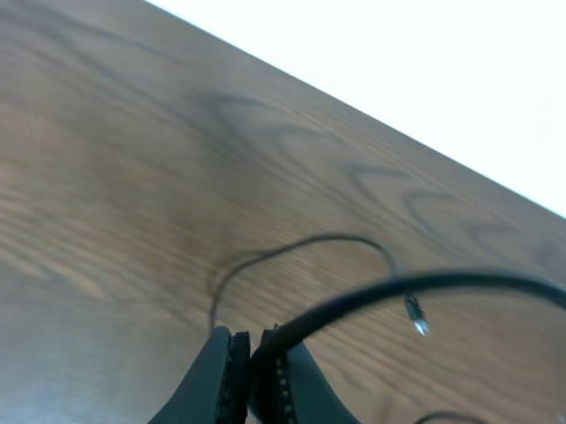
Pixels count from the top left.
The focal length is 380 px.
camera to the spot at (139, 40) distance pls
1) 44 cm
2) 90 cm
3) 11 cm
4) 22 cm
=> 1
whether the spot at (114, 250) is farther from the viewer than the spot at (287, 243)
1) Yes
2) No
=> 2
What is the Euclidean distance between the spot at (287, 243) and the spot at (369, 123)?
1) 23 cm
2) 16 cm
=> 1
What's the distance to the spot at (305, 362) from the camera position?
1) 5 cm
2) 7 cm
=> 2
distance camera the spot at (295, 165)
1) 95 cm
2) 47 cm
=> 2
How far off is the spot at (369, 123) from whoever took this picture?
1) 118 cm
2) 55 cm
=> 2
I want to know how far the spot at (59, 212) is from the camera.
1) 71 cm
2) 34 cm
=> 2
